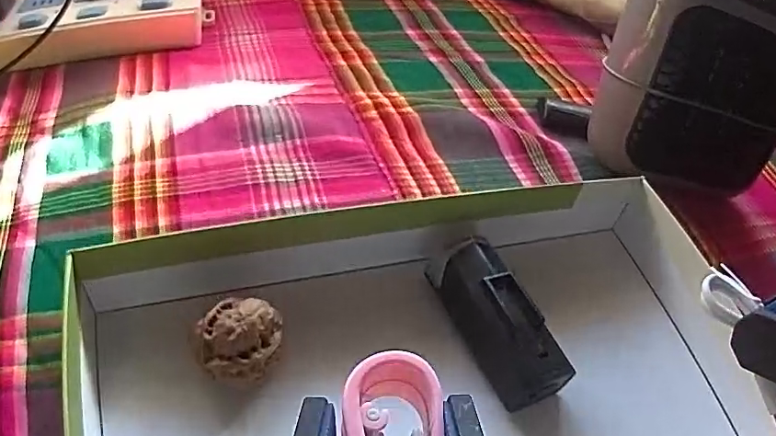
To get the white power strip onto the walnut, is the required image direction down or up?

Down.

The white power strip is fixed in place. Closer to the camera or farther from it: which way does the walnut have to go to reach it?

Farther.

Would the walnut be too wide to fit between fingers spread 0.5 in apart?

Yes.

